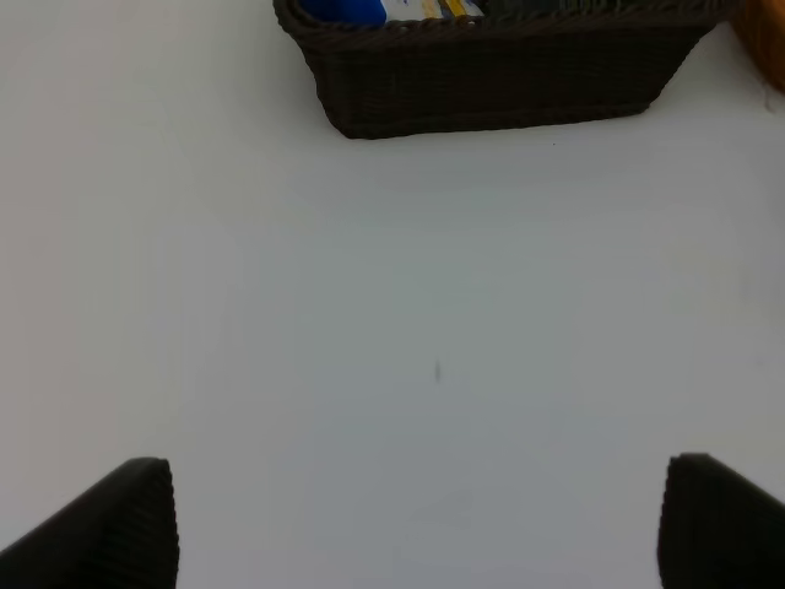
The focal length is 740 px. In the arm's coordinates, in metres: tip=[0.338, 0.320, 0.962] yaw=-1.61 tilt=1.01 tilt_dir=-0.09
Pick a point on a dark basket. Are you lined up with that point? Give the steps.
Dark basket: pixel (491, 74)
Spot straight below the gripper: below the image
Error right in the image ≈ 0.075 m
Error up in the image ≈ 0.343 m
Image right, in the arm's axes = (cos(yaw), sin(yaw)) = (cos(-1.61), sin(-1.61)) = (-0.039, -0.999)
Image up, in the arm's axes = (-sin(yaw), cos(yaw)) = (0.999, -0.039)
Move = error right × image right + error up × image up = 0.075 × (-0.039, -0.999) + 0.343 × (0.999, -0.039) = (0.340, -0.088) m
New position = tip + move = (0.338, 0.320) + (0.340, -0.088) = (0.678, 0.232) m
Length of the move = √(0.340² + (-0.088)²) = 0.351 m
Lined up (within 0.02 m)? 0.351 ≥ 0.02, so no
